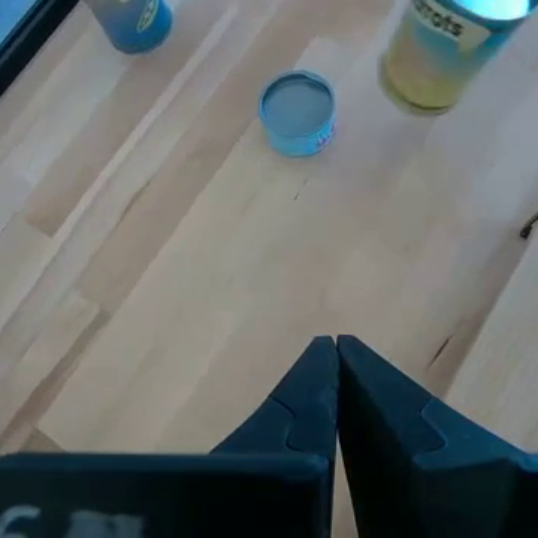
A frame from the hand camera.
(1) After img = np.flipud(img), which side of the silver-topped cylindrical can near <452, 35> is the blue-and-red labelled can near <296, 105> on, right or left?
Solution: left
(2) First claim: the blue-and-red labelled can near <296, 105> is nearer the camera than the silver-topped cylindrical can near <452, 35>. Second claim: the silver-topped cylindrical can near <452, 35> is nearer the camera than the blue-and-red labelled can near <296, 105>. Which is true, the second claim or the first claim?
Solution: the second claim
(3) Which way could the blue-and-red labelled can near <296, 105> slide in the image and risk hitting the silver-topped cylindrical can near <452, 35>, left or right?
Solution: right
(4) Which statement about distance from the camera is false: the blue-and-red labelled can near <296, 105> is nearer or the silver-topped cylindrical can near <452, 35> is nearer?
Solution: the blue-and-red labelled can is nearer
